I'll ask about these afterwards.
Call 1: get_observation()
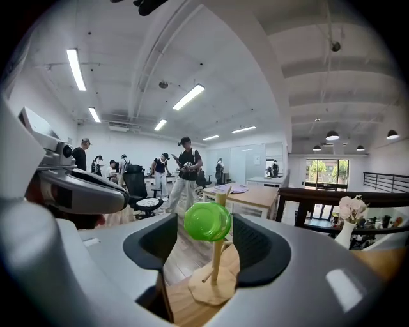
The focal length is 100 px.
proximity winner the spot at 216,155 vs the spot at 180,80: the spot at 180,80
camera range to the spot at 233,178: 5.68 m
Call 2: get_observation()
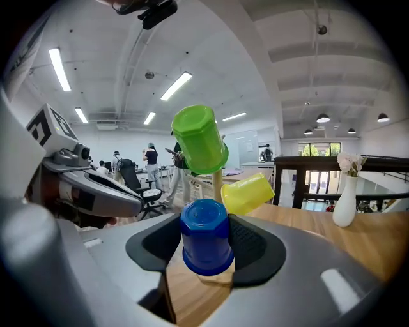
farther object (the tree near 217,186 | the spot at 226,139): the spot at 226,139
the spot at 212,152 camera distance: 0.12 m
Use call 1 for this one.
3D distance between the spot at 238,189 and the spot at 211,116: 4.14 m
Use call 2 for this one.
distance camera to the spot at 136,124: 4.08 m
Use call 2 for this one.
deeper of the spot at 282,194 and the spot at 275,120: the spot at 275,120
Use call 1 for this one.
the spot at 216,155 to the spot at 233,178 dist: 1.90 m
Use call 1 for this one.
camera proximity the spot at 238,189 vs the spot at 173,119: the spot at 238,189
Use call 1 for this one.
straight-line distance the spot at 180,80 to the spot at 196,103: 1.25 m
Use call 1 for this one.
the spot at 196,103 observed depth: 3.41 m
